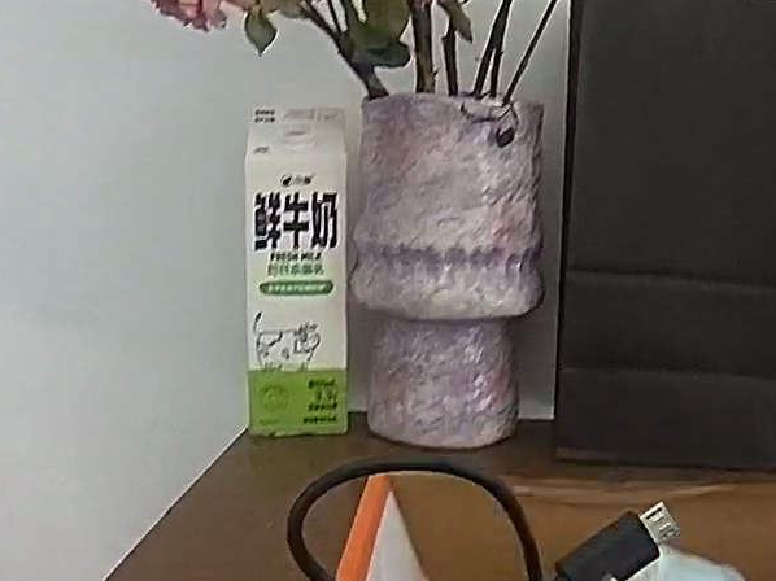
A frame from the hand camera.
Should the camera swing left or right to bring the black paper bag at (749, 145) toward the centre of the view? right
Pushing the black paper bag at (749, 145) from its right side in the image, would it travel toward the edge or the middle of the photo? the middle
